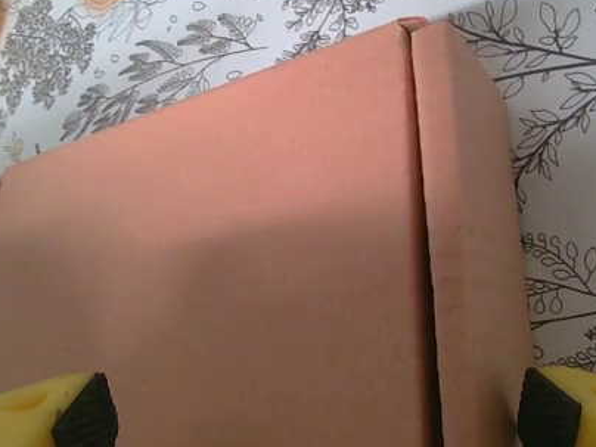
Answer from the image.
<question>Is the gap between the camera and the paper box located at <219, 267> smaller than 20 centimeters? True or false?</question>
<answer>true</answer>
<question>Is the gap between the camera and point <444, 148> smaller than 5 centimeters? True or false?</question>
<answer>false</answer>
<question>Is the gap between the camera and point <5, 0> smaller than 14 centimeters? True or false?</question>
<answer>false</answer>
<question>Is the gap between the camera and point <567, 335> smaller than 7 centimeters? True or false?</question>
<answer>false</answer>
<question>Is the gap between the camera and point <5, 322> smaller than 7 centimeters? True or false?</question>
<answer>false</answer>
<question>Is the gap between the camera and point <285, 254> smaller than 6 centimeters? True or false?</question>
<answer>false</answer>
